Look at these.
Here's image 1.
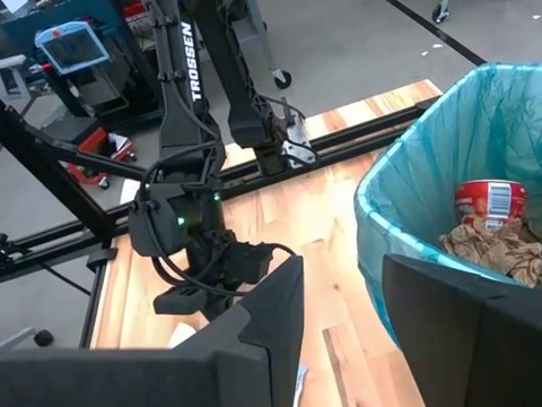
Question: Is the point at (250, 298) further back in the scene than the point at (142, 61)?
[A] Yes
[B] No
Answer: [B]

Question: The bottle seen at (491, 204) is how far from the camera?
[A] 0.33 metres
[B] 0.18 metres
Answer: [A]

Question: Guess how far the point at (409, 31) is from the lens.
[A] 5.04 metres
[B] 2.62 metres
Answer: [B]

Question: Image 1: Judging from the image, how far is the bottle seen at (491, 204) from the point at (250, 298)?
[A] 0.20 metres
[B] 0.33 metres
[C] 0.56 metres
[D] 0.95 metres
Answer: [B]

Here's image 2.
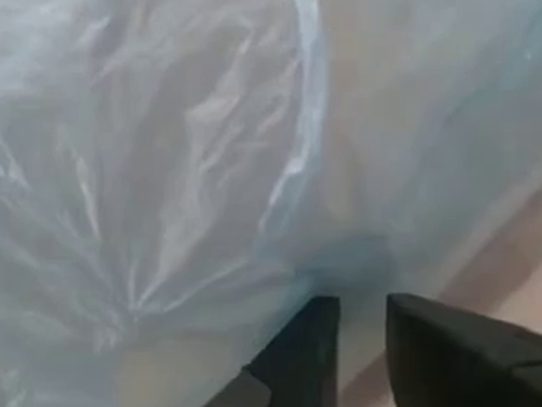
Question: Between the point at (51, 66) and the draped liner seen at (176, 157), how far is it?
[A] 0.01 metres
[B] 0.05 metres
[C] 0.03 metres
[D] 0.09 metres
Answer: [C]

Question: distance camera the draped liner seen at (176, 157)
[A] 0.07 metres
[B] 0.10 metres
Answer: [B]

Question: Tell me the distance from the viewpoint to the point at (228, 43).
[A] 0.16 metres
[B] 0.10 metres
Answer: [B]

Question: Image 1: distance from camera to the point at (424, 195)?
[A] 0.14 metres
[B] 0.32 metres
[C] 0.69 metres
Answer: [B]

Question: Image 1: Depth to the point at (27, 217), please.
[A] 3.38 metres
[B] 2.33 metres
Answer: [B]

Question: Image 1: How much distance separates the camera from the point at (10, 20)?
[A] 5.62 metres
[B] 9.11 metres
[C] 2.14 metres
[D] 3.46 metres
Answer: [C]

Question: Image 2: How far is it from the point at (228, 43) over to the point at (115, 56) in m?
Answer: 0.02 metres

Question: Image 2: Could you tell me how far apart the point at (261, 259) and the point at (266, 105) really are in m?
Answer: 0.03 metres

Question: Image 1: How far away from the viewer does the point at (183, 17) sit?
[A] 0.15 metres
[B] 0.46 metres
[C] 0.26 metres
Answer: [B]

